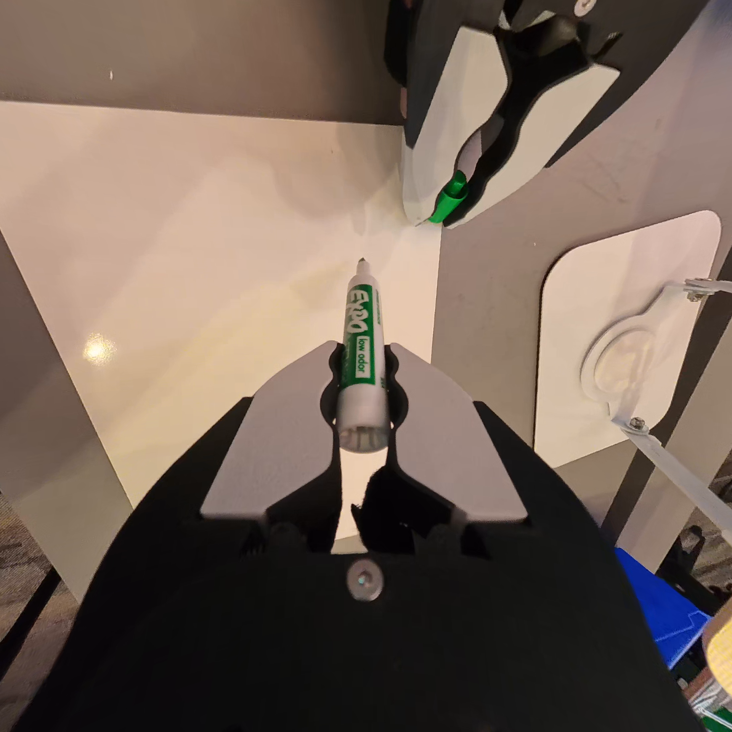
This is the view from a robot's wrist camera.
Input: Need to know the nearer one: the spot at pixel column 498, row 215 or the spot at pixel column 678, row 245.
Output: The spot at pixel column 498, row 215.
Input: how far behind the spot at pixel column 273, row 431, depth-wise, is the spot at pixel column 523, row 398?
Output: ~19.9 cm.
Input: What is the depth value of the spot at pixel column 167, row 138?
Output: ~14.8 cm.
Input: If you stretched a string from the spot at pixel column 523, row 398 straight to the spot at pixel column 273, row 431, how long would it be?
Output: ~26.1 cm.
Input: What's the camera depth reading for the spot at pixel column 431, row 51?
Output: ~10.3 cm.
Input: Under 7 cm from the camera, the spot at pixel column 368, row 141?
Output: Nope.
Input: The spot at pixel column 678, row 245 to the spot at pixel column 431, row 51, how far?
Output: ~27.4 cm.
